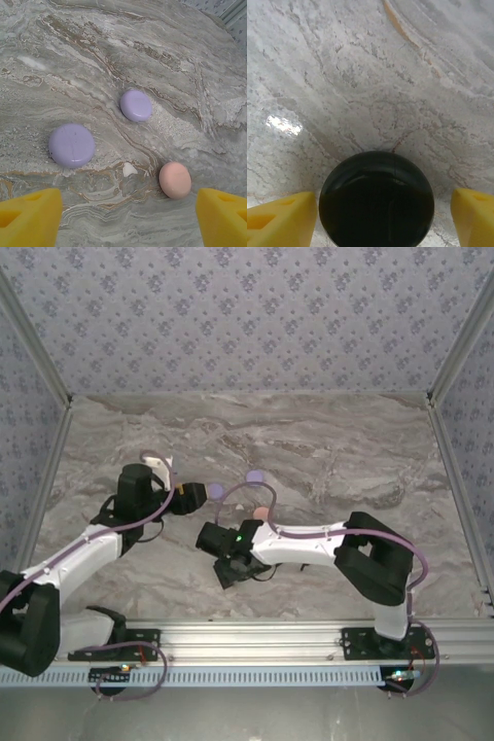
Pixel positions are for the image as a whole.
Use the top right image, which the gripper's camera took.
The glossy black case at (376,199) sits 0.078 meters from the camera.
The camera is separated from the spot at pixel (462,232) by 0.081 meters.
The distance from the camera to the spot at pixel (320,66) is 0.085 meters.
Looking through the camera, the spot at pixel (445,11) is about 0.077 meters away.
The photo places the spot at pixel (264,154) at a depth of 0.097 meters.
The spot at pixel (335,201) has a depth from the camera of 0.080 meters.
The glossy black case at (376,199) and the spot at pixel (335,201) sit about 0.017 meters from each other.
